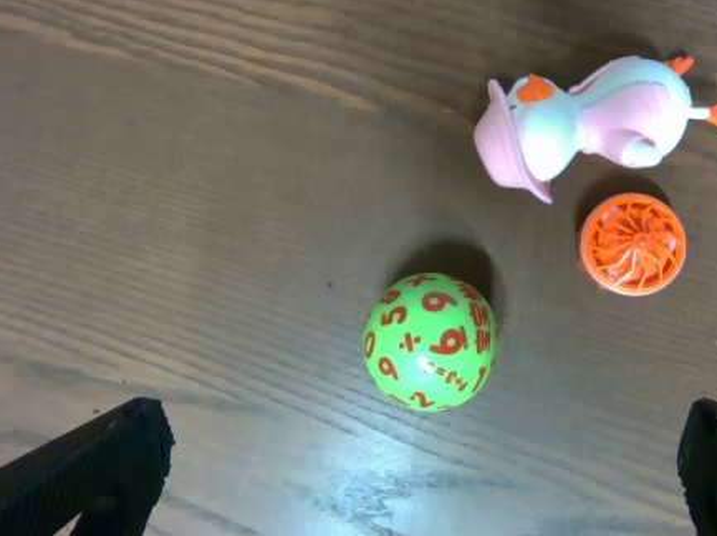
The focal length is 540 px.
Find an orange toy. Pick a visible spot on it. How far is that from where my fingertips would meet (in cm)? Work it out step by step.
Where the fingertips would meet: pixel (409, 428), depth ≈ 9.5 cm
Orange toy: pixel (633, 235), depth ≈ 27.0 cm
Forward = object depth - fingertip depth = 27.0 - 9.5 = 17.5 cm
Right of the fingertips ≈ 11.1 cm
Down from the fingertips ≈ -3.5 cm
Distance = √(forward² + right² + down²) = √(17.5² + 11.1² + (-3.5)²) = 21.0 cm
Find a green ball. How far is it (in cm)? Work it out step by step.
Pixel: (431, 338)
Opposite edges: (401, 402), (461, 281)
Size in the image = √((461 - 401)² + (402 - 281)²) = 135 px
Real size ≈ 6.2 cm
Depth = focal length × real size / size in the image = 540 × 6.2 / 135 = 24.8 cm
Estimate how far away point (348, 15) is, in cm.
31.8
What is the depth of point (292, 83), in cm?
31.8
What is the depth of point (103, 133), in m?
0.327
